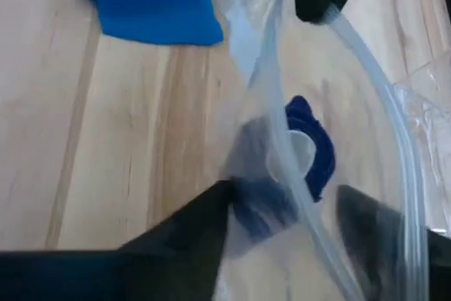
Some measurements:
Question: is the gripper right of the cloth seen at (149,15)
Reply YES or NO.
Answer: YES

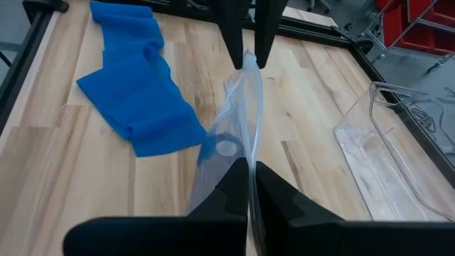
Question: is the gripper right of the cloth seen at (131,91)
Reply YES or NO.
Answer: YES

